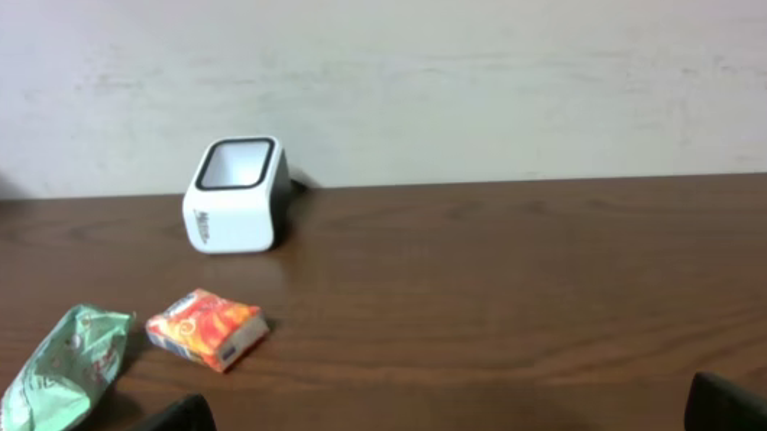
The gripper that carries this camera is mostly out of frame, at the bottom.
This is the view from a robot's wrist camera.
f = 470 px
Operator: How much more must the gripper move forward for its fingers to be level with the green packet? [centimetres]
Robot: 16.0 cm.
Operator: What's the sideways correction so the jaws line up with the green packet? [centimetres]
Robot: Left: 23.2 cm.
